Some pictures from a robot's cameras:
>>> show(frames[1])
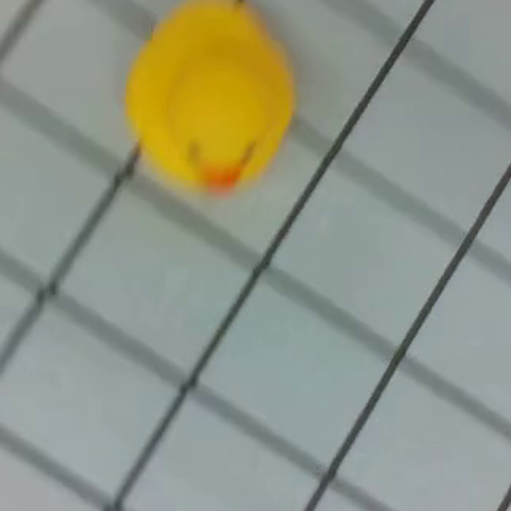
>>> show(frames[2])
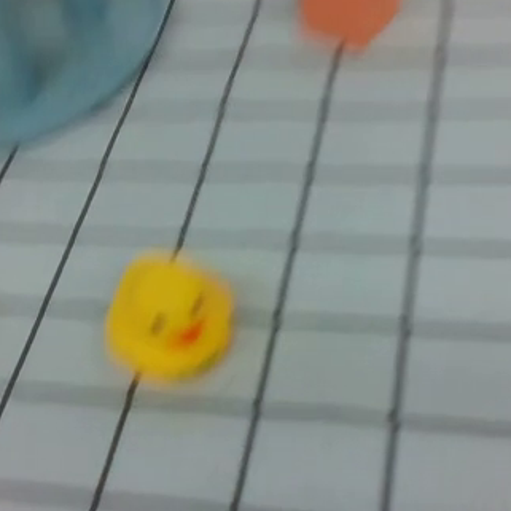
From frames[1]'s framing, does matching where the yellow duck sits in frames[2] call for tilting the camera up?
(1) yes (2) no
1
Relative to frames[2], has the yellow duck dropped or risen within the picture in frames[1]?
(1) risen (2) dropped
1
